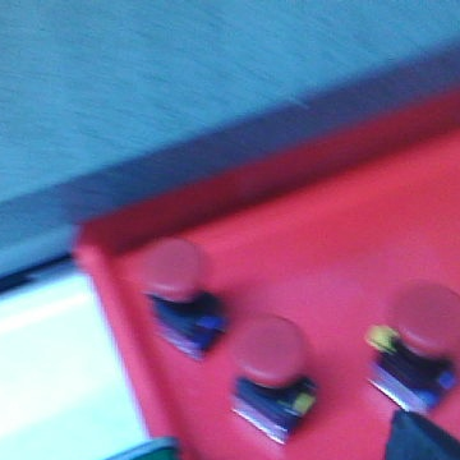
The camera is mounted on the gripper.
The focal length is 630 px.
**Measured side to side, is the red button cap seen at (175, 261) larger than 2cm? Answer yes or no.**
yes

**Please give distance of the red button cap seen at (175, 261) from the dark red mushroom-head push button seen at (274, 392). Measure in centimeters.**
8.8

